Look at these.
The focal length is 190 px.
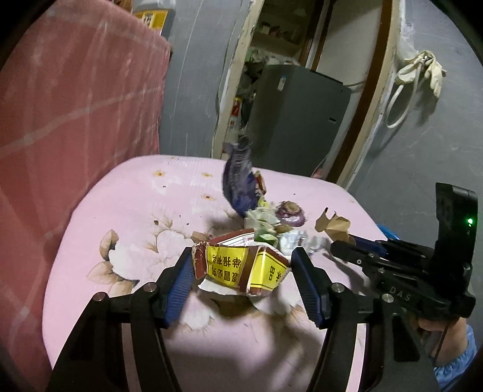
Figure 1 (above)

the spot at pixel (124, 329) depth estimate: 0.082 m.
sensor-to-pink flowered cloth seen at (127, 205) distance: 0.172 m.
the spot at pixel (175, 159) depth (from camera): 0.278 m.
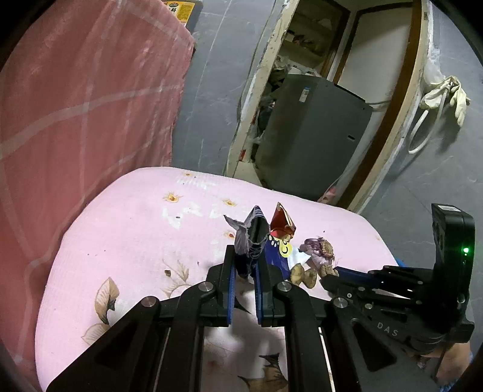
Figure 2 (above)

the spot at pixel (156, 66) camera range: 0.208 m.
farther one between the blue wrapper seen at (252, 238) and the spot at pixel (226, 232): The spot at pixel (226, 232).
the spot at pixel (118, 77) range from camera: 0.132 m.
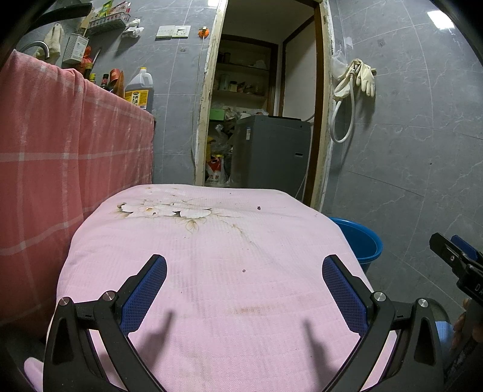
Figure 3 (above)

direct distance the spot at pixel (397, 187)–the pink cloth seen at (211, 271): 0.896 m.
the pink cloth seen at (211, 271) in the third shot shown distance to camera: 0.172 m.
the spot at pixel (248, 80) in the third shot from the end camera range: 1.349 m.
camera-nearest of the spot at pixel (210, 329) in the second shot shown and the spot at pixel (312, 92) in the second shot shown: The spot at pixel (210, 329) in the second shot shown.
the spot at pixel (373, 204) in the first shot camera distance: 0.844 m.
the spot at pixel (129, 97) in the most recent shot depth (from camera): 0.601 m.
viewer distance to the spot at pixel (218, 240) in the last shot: 0.224 m.
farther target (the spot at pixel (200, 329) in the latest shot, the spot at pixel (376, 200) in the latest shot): The spot at pixel (376, 200) in the latest shot.
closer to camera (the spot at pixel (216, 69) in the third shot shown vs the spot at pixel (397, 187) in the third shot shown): The spot at pixel (397, 187) in the third shot shown.
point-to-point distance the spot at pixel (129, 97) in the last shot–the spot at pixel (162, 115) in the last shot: 0.189 m.
